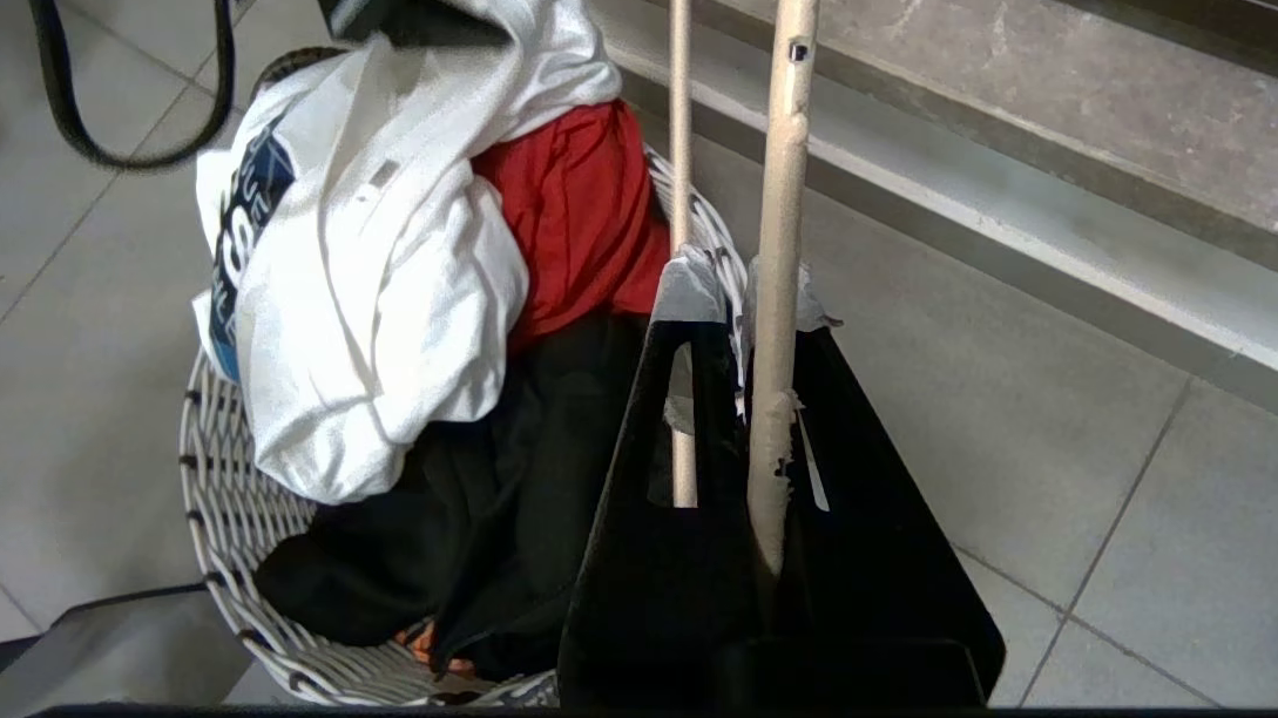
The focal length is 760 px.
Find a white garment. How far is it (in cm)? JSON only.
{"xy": [374, 282], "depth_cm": 36.3}
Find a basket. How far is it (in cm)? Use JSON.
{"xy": [244, 514], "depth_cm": 48.1}
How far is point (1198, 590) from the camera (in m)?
0.608
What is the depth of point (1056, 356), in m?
0.681
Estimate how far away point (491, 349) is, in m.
0.391
